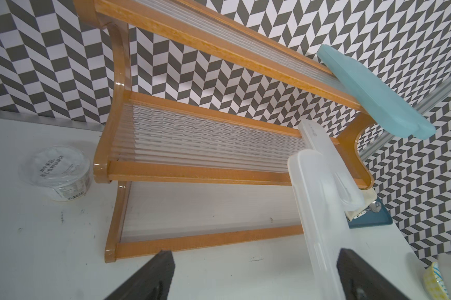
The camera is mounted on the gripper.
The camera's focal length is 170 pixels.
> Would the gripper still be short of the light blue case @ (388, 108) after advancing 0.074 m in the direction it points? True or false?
True
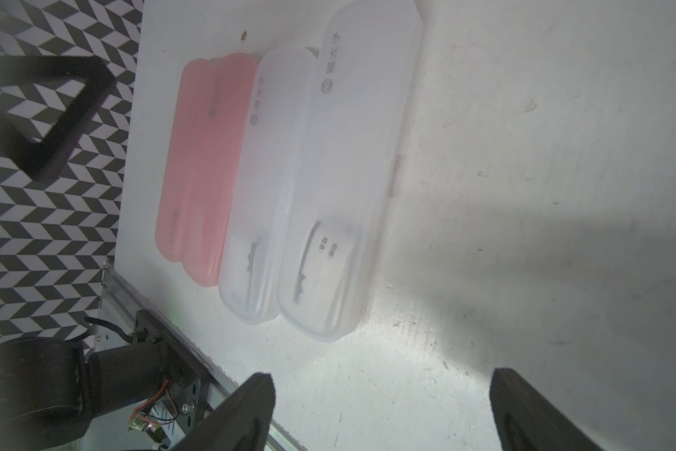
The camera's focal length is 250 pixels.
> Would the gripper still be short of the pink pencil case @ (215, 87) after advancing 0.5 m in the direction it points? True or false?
False
